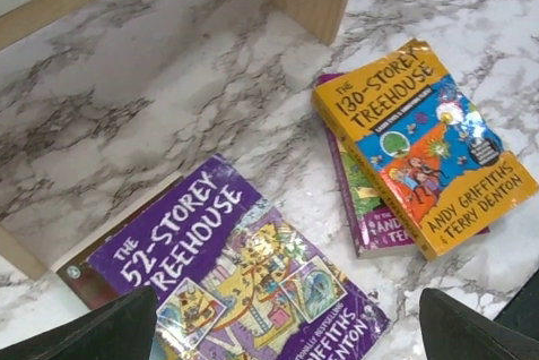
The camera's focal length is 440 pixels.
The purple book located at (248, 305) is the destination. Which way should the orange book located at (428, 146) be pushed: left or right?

Left.

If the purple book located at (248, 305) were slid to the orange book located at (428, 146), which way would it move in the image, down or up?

Up.

